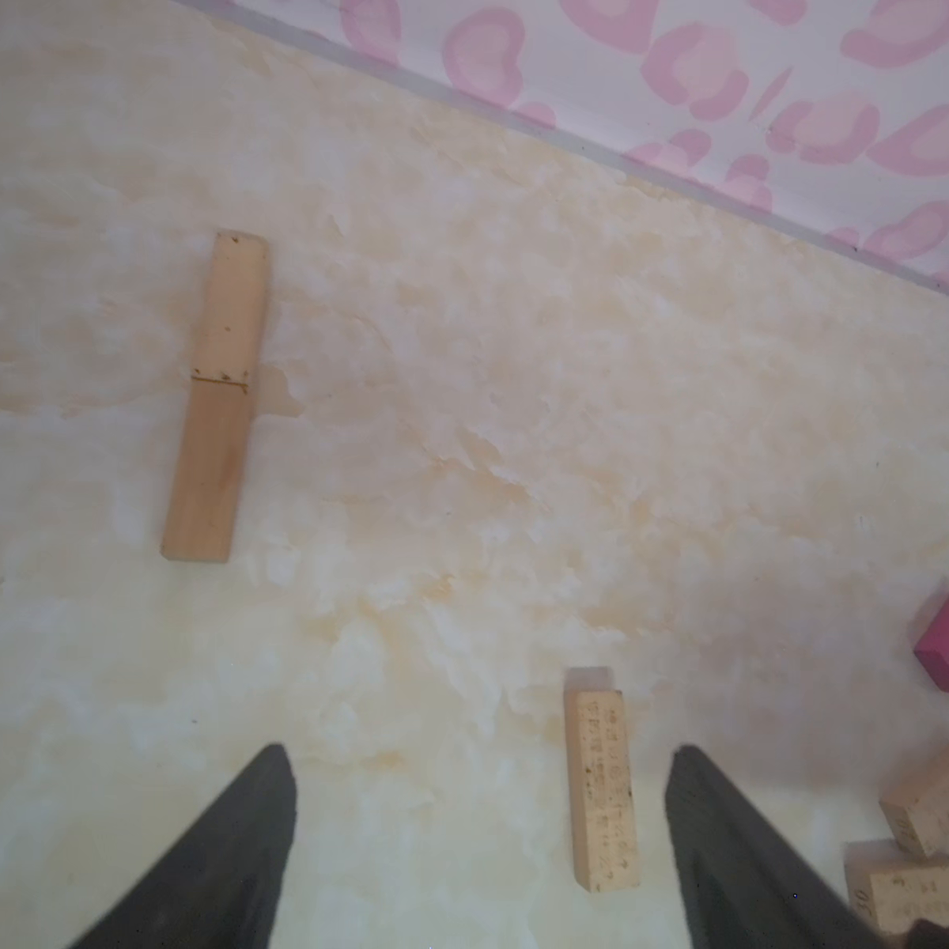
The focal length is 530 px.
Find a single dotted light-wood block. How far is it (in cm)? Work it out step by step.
Location: (599, 788)
Edge pixels: (568, 782), (630, 776)
Span in pixels = √((630 − 568)² + (782 − 776)²) = 62 px
Real span ≈ 2.9 cm
Distance = focal length × real span / span in pixels = 530 × 2.9 / 62 = 24.8 cm
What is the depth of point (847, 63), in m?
0.342
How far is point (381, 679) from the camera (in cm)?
23.8
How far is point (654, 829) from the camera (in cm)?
25.4
